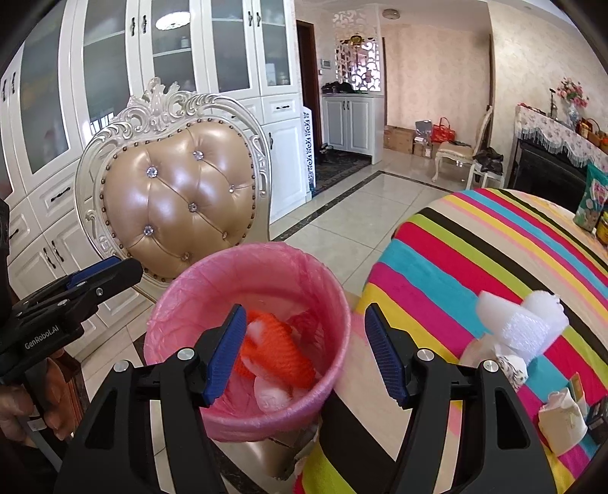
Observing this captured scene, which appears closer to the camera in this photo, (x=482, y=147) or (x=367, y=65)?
(x=482, y=147)

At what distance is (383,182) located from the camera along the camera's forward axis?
2519mm

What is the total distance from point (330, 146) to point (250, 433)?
3.548 m

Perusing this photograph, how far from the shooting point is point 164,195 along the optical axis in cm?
45.0

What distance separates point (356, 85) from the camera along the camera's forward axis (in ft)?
8.828

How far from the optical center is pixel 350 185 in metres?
2.455

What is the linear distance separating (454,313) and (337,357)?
17.4 centimetres

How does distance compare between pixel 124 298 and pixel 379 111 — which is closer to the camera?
pixel 124 298

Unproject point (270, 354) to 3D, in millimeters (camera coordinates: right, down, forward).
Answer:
(-48, 140, 295)

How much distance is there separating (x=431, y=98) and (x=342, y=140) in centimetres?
183.1

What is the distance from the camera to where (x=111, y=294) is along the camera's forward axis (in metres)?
0.112

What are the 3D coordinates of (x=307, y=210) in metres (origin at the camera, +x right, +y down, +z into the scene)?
(0.016, -0.365, 2.072)

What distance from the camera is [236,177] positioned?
588 mm

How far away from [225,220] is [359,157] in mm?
3096

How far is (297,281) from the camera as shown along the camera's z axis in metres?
0.318

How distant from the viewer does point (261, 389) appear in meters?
0.302

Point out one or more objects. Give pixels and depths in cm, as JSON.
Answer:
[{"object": "striped desk", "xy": [475, 247], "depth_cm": 34.9}]

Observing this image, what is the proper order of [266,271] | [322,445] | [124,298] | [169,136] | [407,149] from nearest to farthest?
[322,445], [266,271], [169,136], [124,298], [407,149]
